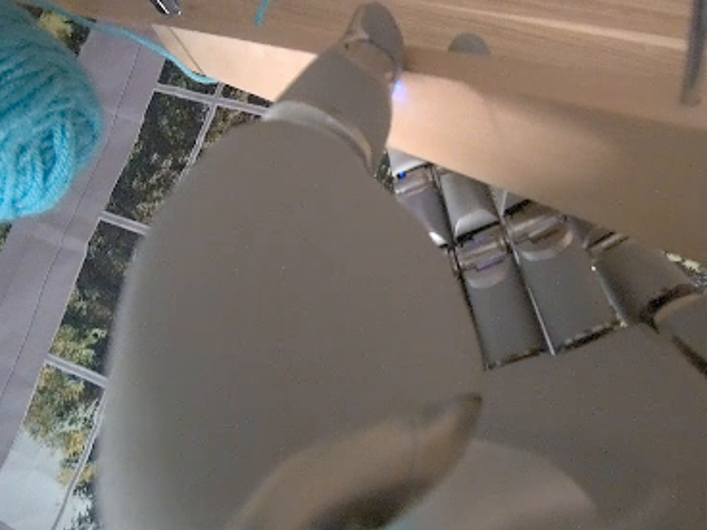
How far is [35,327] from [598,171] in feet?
2.741

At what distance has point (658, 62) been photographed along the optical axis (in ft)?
1.131

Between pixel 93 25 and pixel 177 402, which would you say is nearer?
pixel 177 402

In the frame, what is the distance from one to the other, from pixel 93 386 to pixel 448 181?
2.287 ft

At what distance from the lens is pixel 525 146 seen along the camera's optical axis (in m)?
0.098

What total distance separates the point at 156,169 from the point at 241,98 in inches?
6.29

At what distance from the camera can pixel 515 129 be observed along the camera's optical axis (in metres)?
0.097

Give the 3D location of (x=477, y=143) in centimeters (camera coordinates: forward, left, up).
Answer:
(11.0, -3.4, 3.0)

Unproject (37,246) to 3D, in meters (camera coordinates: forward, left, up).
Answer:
(0.769, 0.464, 0.028)

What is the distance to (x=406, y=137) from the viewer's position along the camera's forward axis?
13.3cm

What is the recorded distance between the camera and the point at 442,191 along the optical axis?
131 millimetres

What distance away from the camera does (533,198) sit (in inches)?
4.15

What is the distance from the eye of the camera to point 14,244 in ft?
2.581

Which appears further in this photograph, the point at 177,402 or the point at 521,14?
the point at 521,14

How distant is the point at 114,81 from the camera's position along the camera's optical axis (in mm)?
773

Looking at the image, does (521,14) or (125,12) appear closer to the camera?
(521,14)

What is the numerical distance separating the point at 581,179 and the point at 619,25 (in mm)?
344

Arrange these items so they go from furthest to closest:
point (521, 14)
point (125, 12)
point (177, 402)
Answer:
point (125, 12)
point (521, 14)
point (177, 402)

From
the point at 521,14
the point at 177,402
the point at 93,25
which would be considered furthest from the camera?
the point at 93,25

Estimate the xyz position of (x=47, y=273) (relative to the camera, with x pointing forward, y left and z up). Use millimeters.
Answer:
(753, 442, -10)

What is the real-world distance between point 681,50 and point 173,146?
0.669 m

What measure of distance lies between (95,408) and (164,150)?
34.6cm

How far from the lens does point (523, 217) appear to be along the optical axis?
11.0 cm
